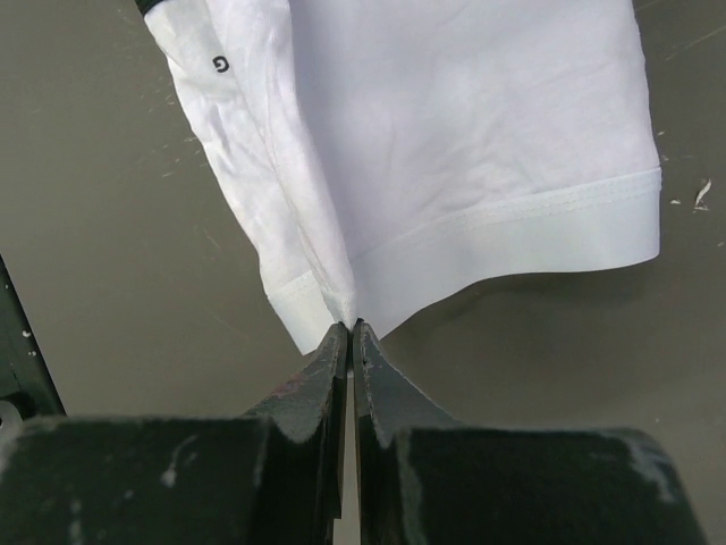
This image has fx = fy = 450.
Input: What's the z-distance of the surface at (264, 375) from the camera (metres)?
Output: 0.209 m
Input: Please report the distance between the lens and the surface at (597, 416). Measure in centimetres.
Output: 19.4 cm
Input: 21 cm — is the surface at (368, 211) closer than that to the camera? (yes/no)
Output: yes
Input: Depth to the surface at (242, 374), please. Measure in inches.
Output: 8.3 in
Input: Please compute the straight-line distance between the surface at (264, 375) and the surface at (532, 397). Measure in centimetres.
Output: 12.2 cm
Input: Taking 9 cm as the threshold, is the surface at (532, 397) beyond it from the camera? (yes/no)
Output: yes
